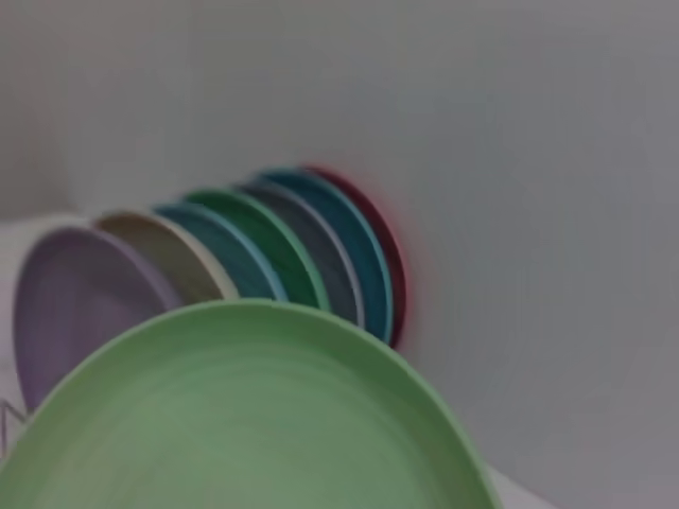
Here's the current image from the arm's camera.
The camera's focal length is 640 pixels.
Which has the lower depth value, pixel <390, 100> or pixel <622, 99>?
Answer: pixel <622, 99>
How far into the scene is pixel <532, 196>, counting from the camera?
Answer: 43.9 centimetres
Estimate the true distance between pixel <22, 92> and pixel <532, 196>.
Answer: 64.6 centimetres
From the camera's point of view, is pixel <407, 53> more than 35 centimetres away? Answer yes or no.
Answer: yes
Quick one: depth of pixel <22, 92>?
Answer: 78.9 centimetres
